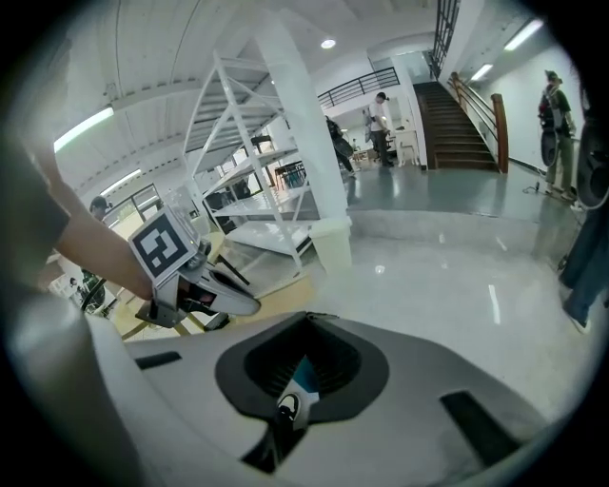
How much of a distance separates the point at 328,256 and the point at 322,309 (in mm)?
395

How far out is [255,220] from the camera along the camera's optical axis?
2765 mm

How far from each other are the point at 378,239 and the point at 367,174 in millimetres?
1952

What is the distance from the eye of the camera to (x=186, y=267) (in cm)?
14.5

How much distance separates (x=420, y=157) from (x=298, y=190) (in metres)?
2.480

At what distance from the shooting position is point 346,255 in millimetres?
1074

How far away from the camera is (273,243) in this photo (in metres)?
1.586

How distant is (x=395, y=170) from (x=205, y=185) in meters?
5.816

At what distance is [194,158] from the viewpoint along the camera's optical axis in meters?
3.883

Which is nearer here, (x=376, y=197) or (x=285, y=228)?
(x=285, y=228)

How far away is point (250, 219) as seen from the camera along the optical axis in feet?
9.550

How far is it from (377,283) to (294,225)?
1.190 m

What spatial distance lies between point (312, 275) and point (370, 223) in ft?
2.466

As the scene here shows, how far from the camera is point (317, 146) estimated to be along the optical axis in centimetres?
106.5

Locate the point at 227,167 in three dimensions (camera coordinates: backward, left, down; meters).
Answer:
(-5.462, 3.384, -3.112)

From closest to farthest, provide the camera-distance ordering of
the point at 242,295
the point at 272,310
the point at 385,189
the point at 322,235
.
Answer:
the point at 242,295
the point at 272,310
the point at 322,235
the point at 385,189

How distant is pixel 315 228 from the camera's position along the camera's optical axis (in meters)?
1.036

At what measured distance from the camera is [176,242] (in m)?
0.124

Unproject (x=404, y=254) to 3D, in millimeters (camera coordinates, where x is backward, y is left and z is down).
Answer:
(-1047, -828, 130)

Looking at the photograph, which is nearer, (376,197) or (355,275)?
(355,275)

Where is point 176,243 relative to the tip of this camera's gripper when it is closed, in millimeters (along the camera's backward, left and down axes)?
(-17, 132, -48)

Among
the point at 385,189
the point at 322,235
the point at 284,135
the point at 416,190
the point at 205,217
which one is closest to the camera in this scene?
the point at 322,235

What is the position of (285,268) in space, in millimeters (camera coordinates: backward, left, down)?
(-1433, 196, 305)

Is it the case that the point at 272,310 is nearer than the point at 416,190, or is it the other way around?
the point at 272,310

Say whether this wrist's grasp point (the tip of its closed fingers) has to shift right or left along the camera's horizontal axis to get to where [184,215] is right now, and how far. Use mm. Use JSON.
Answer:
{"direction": "left", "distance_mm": 161}

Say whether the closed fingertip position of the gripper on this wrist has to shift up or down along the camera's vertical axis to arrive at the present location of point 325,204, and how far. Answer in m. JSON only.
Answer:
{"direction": "up", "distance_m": 0.387}

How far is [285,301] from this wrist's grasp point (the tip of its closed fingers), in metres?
0.140
